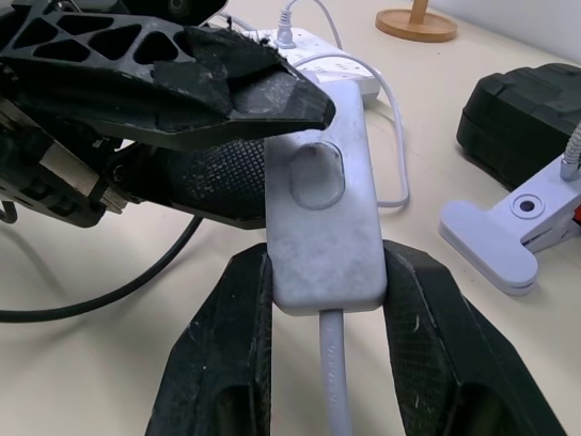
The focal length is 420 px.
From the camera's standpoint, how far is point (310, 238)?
0.093 metres

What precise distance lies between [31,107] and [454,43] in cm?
65.7

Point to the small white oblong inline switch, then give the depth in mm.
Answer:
(322, 222), 93 mm

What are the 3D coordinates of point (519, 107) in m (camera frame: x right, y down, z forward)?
(0.171, -0.083, 0.316)

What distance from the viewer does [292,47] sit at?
465mm

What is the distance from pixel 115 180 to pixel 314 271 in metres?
0.077

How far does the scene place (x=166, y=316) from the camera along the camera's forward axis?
0.223m

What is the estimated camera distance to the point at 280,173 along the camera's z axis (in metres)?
0.097

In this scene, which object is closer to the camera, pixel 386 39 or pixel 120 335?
pixel 120 335

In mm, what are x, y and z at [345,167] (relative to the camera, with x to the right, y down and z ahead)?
(12, -12, 96)

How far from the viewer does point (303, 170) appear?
3.75 inches

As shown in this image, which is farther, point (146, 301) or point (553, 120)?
point (553, 120)

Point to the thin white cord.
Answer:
(338, 410)

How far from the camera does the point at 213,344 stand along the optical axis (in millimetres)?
65

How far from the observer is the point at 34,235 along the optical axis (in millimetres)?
257

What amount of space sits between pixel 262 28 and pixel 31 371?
1.733ft

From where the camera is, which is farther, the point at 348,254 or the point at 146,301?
the point at 146,301

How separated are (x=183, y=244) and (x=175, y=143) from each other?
18.0 centimetres

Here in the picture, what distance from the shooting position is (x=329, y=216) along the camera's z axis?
3.69 inches
